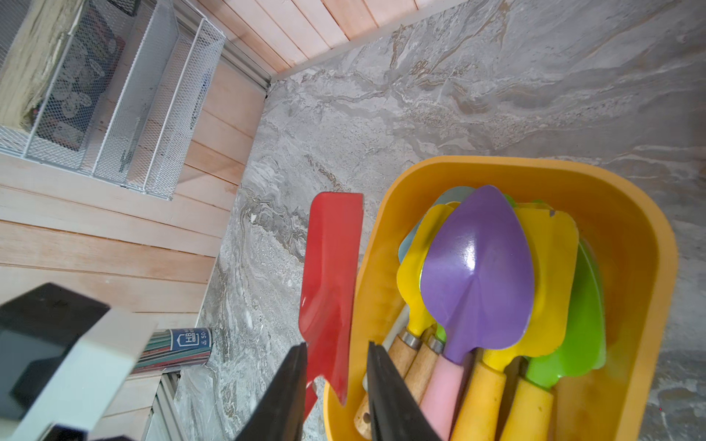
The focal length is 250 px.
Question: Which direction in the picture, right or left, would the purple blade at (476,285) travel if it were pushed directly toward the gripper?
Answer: Left.

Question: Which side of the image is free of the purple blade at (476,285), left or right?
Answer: Left.

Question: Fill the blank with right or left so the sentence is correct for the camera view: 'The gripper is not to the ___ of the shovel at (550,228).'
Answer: Right.

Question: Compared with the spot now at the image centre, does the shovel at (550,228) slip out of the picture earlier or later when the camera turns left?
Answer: Earlier.

